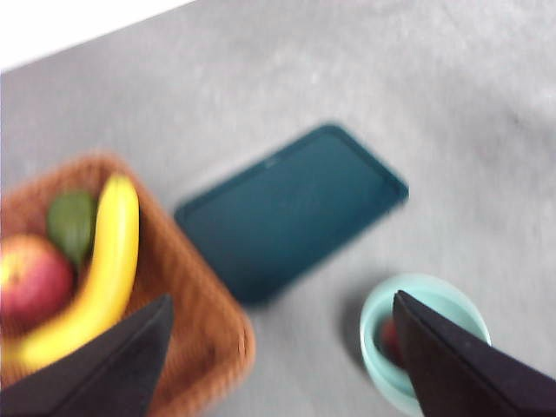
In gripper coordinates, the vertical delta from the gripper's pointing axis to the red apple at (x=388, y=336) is 185 mm down.
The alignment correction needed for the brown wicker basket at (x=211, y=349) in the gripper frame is 72 mm to the left and 190 mm down.
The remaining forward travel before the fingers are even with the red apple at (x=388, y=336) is 219 mm.
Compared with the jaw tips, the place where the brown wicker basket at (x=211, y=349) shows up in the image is lower.
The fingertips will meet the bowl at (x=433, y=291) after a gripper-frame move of 152 mm to the right, 152 mm down and 248 mm forward.
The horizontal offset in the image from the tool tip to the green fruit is 211 mm to the left.
